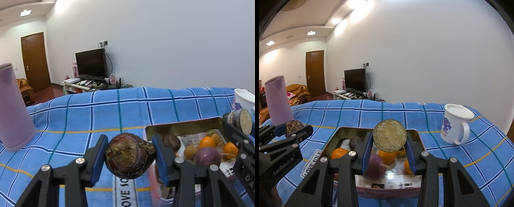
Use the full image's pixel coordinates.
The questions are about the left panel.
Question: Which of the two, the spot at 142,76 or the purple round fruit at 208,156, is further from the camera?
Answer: The spot at 142,76.

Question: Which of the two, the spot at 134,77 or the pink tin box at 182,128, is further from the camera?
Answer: The spot at 134,77.

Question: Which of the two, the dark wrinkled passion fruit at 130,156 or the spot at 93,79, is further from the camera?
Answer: The spot at 93,79.

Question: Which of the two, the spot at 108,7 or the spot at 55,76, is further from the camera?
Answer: The spot at 55,76.

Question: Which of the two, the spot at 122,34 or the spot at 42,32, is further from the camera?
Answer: The spot at 42,32.

